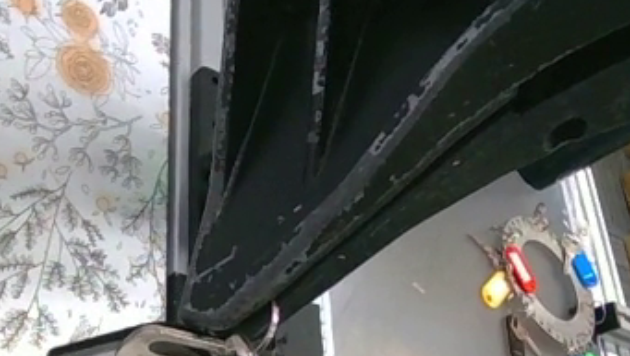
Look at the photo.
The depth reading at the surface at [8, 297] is 405 millimeters.
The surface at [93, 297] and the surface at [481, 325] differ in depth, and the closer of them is the surface at [93, 297].
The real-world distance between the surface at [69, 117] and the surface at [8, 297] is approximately 131 millimeters.
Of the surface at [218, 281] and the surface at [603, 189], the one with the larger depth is the surface at [603, 189].
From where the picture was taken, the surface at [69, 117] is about 490 millimeters away.
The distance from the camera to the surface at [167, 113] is 550 millimeters.
